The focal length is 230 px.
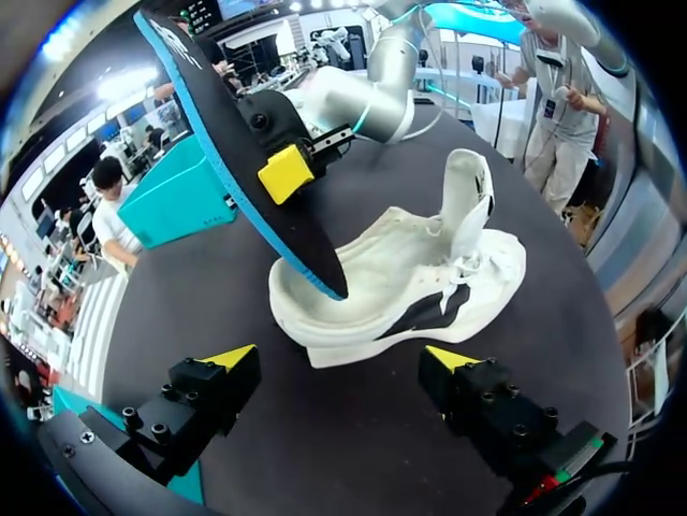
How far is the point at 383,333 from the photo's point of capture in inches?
6.95

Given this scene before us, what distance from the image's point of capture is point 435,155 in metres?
0.446

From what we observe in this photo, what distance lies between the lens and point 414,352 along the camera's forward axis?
0.220m

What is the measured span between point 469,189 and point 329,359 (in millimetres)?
201

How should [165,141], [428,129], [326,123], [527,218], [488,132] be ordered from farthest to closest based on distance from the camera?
1. [165,141]
2. [488,132]
3. [428,129]
4. [527,218]
5. [326,123]

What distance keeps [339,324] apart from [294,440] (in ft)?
0.470

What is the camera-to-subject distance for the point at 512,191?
13.51 inches

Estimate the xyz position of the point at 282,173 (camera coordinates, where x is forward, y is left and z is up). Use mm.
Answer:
(116, 32, 49)

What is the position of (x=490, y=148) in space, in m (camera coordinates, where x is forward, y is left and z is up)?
(0.451, -0.393, 0.302)

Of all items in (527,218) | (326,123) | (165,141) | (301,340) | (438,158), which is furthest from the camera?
(165,141)

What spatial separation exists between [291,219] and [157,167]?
657mm

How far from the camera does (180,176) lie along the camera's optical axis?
0.304 m

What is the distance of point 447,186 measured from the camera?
0.161 meters

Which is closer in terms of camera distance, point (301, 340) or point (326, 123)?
point (301, 340)

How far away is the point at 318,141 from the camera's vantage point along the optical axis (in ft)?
0.600

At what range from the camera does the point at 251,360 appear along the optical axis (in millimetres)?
92

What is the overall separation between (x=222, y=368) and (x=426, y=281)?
0.449 ft

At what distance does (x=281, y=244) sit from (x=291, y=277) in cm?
8.0

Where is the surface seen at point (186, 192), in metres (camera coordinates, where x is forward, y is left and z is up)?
(0.333, 0.286, 0.129)

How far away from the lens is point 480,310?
0.193 metres

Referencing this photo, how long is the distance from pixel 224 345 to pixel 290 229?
228mm

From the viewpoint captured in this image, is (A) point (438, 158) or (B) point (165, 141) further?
(B) point (165, 141)

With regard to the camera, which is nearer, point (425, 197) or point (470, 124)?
point (425, 197)
